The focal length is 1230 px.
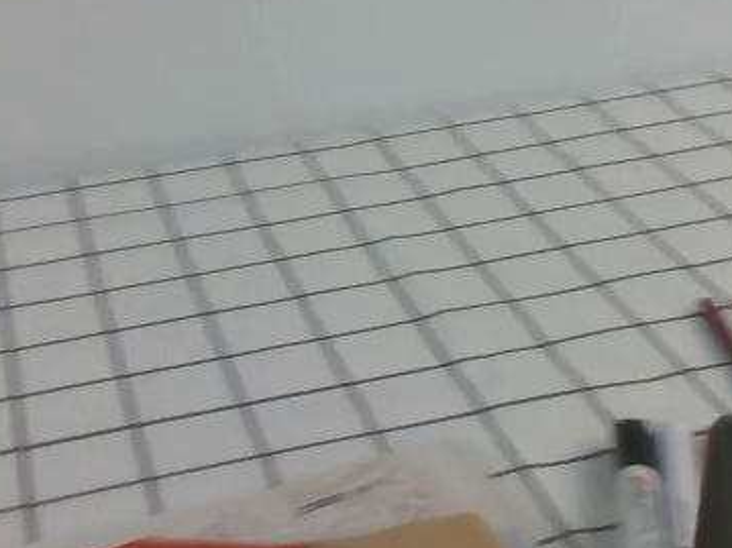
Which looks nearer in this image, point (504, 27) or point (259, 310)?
point (259, 310)

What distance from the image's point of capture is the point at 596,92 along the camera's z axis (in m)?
0.791

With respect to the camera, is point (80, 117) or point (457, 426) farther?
point (80, 117)

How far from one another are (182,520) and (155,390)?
0.102 metres

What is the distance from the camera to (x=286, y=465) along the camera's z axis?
1.625 feet

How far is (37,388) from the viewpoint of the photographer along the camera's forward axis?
0.548 m

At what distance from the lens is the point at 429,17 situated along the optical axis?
0.733 m

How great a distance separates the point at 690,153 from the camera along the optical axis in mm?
714

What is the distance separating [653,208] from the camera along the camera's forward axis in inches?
26.01

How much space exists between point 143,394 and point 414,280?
15.0 cm

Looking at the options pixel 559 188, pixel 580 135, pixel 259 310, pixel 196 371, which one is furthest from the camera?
pixel 580 135

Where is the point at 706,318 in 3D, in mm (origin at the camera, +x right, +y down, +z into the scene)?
(155, 20, 572)

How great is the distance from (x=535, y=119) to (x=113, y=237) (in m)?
0.272

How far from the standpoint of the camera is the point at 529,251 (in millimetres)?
630

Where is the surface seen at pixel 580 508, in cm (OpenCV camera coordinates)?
(8.0, 8.8, 46.8)

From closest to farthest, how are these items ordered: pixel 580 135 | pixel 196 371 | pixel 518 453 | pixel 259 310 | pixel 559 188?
pixel 518 453 < pixel 196 371 < pixel 259 310 < pixel 559 188 < pixel 580 135

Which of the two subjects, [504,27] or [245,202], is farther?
[504,27]

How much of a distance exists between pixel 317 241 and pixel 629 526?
26.1 cm

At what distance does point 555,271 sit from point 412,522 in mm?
215

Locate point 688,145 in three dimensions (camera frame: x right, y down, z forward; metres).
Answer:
(0.186, -0.074, 0.721)

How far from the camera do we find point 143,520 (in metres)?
0.470

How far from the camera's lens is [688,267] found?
0.609m

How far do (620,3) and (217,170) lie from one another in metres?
0.273
